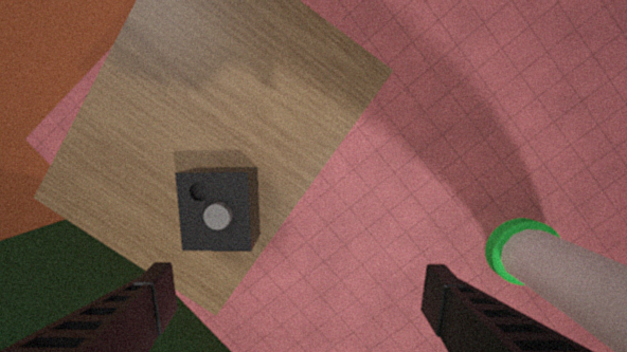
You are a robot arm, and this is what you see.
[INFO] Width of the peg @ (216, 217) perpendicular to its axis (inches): 1.2
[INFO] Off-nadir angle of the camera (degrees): 8
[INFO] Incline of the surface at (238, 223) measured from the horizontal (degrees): 0
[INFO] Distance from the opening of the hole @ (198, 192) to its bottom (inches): 0.4
